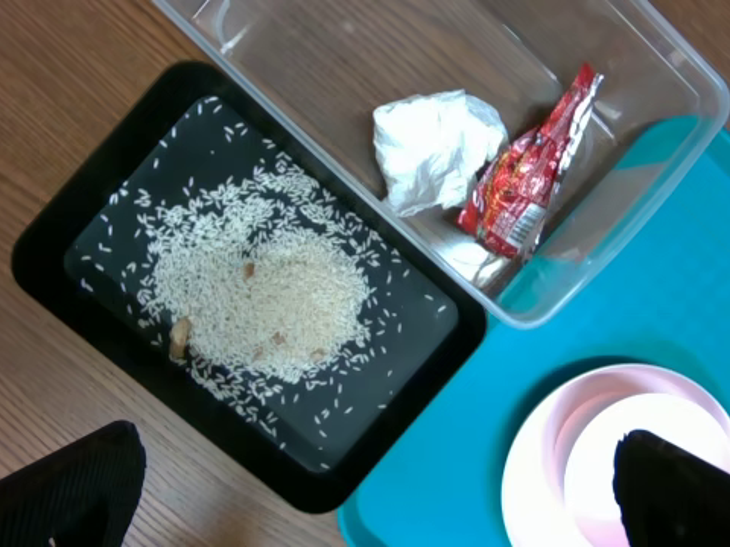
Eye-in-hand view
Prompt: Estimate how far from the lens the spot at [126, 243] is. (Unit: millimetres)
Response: The camera is 356 mm from the spot at [126, 243].

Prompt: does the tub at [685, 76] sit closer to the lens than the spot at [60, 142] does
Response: yes

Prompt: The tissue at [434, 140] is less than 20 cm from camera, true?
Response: no

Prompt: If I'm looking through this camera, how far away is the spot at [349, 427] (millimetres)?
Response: It's roughly 367 mm from the lens.

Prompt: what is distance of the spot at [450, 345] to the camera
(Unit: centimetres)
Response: The spot at [450, 345] sits about 36.3 cm away.

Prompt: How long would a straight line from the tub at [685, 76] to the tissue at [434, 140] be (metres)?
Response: Estimated: 0.145 m.

